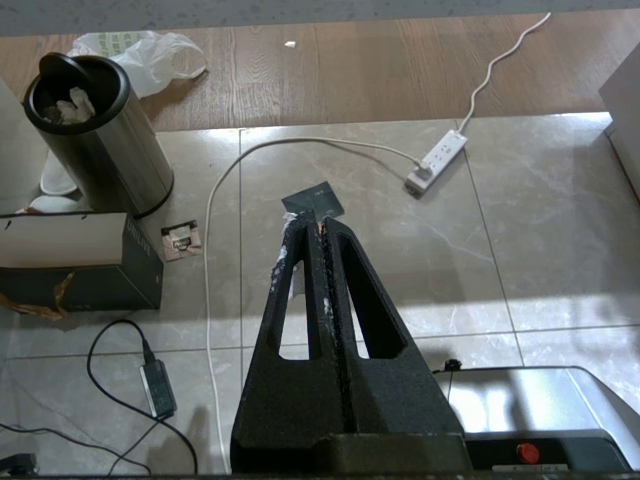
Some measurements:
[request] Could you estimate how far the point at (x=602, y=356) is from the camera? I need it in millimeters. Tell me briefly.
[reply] The camera sees the point at (x=602, y=356) at a depth of 999 mm.
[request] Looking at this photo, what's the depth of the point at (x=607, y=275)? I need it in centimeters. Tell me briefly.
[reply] The camera sees the point at (x=607, y=275) at a depth of 108.5 cm.
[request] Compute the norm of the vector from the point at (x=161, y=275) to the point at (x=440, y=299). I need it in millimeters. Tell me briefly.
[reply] The point at (x=161, y=275) and the point at (x=440, y=299) sit about 663 mm from each other.
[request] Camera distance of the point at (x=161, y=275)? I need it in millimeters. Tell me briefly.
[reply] In this image, the depth of the point at (x=161, y=275) is roughly 1004 mm.
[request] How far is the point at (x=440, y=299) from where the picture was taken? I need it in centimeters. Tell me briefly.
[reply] Relative to the camera, the point at (x=440, y=299) sits at a depth of 103.6 cm.
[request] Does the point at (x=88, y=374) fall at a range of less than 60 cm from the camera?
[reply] no
